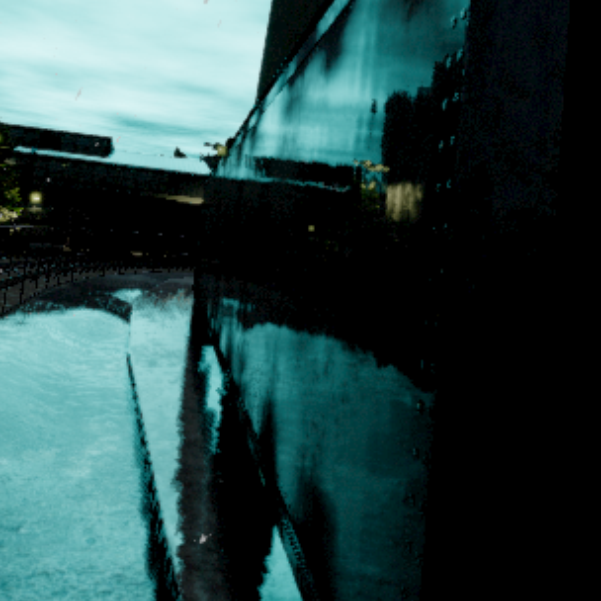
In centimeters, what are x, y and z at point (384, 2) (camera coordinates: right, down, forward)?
(34, -117, 234)

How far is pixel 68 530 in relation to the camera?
20.1ft

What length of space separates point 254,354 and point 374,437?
2.80 metres

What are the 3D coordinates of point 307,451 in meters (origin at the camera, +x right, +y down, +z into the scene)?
(0.03, 0.65, 3.02)

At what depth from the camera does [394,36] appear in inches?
86.7

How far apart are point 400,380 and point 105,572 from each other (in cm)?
448

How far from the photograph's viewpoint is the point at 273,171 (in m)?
4.78

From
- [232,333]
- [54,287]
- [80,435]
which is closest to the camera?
[232,333]

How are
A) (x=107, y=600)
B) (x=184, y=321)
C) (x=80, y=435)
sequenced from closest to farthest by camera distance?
1. (x=107, y=600)
2. (x=80, y=435)
3. (x=184, y=321)

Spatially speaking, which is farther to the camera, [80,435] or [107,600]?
[80,435]

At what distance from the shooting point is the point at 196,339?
44.2 ft

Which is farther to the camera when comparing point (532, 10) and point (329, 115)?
point (329, 115)

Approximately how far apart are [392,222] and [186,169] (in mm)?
59051

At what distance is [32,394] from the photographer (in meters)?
9.74

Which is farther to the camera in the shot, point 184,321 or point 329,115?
point 184,321

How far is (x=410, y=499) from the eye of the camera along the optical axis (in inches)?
72.8

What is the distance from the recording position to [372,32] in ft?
8.11

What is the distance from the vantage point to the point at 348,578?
232 centimetres

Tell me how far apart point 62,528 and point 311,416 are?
414 cm

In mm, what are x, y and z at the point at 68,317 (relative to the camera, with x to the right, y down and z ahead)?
(-5875, 348, 16100)

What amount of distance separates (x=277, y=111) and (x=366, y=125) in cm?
256

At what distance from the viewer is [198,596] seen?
4.50 meters

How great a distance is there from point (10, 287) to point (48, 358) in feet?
27.7
